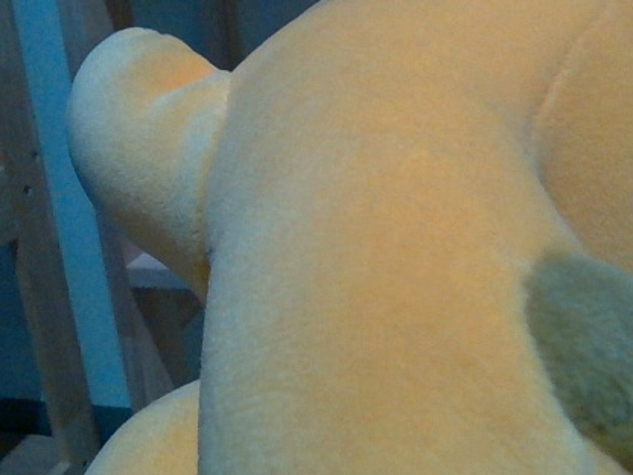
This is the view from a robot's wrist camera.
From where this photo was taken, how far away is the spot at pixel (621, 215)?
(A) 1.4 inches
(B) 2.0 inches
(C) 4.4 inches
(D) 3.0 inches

(C) 4.4 inches

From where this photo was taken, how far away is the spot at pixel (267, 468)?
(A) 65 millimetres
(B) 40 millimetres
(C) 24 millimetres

(A) 65 millimetres

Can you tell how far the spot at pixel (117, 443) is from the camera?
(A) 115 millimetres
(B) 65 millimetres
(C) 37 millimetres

(A) 115 millimetres

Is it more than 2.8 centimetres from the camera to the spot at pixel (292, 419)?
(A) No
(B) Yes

(B) Yes

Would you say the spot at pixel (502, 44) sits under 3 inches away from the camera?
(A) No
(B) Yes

(A) No

